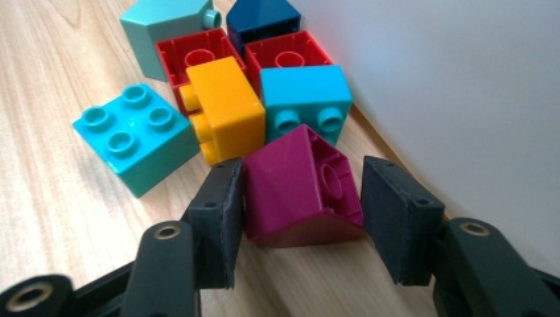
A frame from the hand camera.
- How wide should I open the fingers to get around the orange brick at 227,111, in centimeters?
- 2.4 cm
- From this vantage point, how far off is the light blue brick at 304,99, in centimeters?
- 10.1 cm
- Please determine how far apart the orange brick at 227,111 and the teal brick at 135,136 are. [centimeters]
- 3.5 cm
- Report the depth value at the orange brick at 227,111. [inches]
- 3.8 in
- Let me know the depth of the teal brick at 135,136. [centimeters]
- 10.1 cm
